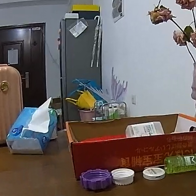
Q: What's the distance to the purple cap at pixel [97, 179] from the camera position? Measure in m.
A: about 0.383m
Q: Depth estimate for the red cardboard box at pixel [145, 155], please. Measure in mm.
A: about 441mm
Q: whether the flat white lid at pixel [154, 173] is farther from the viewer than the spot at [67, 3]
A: no
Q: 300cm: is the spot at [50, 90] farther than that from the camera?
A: yes
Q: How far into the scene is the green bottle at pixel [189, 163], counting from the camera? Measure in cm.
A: about 41.5cm
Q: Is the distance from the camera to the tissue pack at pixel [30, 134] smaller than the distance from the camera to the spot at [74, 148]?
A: no
